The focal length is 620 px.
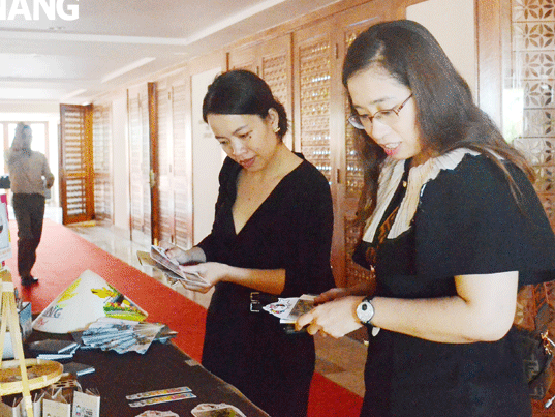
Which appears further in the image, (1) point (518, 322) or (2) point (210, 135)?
(2) point (210, 135)

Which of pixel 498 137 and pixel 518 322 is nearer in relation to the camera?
pixel 498 137

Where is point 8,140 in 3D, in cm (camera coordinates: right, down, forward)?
(-902, -229, 2057)

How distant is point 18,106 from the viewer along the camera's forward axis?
17.0 m

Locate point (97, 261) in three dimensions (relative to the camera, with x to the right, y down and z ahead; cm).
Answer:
(-259, 76, 886)

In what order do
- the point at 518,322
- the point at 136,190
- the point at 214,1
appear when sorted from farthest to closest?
the point at 136,190
the point at 214,1
the point at 518,322

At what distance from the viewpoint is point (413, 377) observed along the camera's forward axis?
4.27 feet

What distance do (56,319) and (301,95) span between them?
13.8 ft

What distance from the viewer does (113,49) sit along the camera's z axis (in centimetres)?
791

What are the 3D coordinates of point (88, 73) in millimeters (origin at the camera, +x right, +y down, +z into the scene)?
(-3307, -2349, 10745)

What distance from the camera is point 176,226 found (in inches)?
374

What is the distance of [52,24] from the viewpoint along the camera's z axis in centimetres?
655

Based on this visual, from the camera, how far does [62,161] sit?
13.6 meters

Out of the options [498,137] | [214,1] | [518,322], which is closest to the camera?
[498,137]

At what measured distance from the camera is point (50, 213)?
55.1 ft

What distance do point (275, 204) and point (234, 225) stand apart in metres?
0.22

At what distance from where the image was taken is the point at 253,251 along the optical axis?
2019mm

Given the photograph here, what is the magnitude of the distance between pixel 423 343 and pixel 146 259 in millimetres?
1150

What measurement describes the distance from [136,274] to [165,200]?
230 cm

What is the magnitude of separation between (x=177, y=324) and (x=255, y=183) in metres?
3.56

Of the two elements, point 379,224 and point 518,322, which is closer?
point 379,224

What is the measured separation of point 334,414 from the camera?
3525 millimetres

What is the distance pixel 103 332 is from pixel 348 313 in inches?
40.0
